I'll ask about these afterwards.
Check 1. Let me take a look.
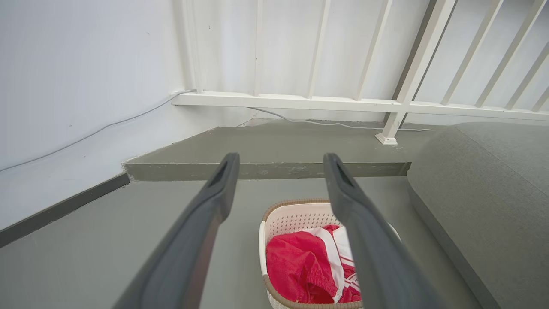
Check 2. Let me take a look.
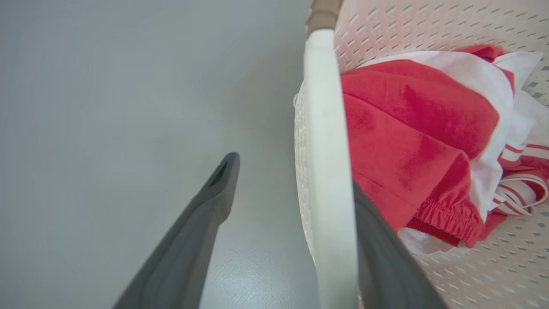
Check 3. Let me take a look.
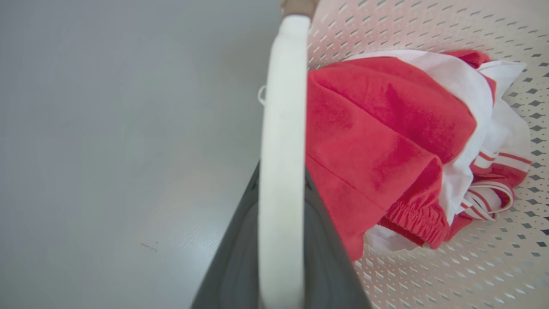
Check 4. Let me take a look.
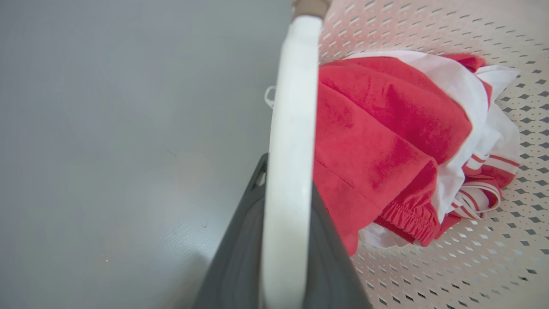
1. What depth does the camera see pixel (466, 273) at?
188 mm
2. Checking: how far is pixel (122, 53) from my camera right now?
318 mm
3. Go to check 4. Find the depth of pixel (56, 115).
304 mm
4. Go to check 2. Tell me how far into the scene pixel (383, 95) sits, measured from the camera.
139 mm
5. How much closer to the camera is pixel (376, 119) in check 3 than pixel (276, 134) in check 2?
70 mm
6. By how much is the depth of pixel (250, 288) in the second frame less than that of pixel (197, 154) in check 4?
149 mm
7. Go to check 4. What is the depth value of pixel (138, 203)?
334 mm
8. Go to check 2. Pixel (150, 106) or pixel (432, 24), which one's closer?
pixel (432, 24)
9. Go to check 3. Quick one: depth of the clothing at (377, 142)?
130 mm
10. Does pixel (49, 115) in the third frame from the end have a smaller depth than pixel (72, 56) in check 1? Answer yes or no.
yes
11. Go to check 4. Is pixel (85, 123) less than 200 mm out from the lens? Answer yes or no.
no
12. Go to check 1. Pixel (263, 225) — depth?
436 mm
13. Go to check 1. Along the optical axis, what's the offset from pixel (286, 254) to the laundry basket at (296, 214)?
71 mm
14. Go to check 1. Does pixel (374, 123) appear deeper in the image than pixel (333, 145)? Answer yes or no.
yes
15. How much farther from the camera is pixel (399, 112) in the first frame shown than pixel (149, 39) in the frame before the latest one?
646 mm
